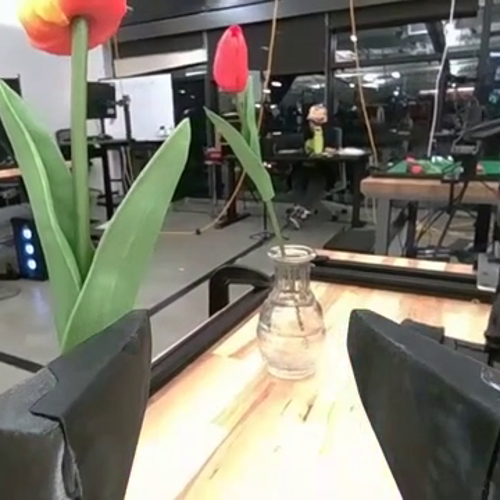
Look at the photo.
Q1. Does aligning the hand with the broad green leaf at pixel (107, 300) involve moving right?
A. No B. Yes
A1. A

Q2. what is distance of the broad green leaf at pixel (107, 300) to the camera
A. 2.9in B. 4.7in
A2. B

Q3. What's the remaining forward stroke to the thin green stem at pixel (79, 25)?
A. 0.3in B. 0.5in C. 0.9in D. 1.6in
A3. D

Q4. Along the approach vector, what's the offset from the TCP to the flower at pixel (52, 28)?
A. 1.7in B. 2.6in
A4. A

Q5. Please tell me the depth of the long leaf at pixel (252, 165) as seen from the camera.
A. 25.6in B. 15.7in
A5. B

Q6. sideways move needed to align with the long leaf at pixel (252, 165)?
A. right by 1.1in B. left by 1.1in
A6. A

Q7. Along the gripper frame's vertical axis, how far is the flower at pixel (52, 28) from where the gripper points?
A. down by 2.8in B. up by 2.8in
A7. B

